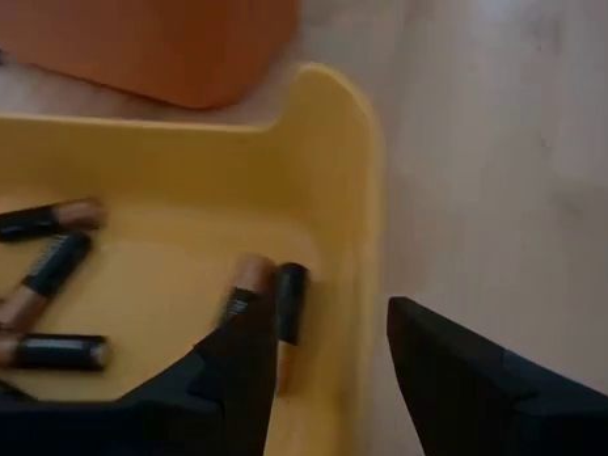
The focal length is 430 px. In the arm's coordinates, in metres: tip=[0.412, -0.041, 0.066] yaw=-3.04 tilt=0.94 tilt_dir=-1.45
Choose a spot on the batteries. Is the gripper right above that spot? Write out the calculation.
Batteries: pixel (42, 267)
Where the gripper would land: (324, 374)
Offset right in the picture ~ -0.114 m
Offset up in the picture ~ 0.042 m
Picture right, in the arm's axes = (cos(yaw), sin(yaw)) = (cos(-3.04), sin(-3.04)) = (-0.995, -0.101)
Picture up, in the arm's axes = (-sin(yaw), cos(yaw)) = (0.101, -0.995)
Move = offset right * picture right + offset up * picture up = -0.114 * (-0.995, -0.101) + 0.042 * (0.101, -0.995) = (0.118, -0.030) m
Goal = tip + move = (0.412, -0.041) + (0.118, -0.030) = (0.530, -0.071) m
Distance to move = sqrt(0.118**2 + (-0.030)**2) = 0.122 m
Lined up (within 0.02 m)? 0.122 >= 0.02, so no
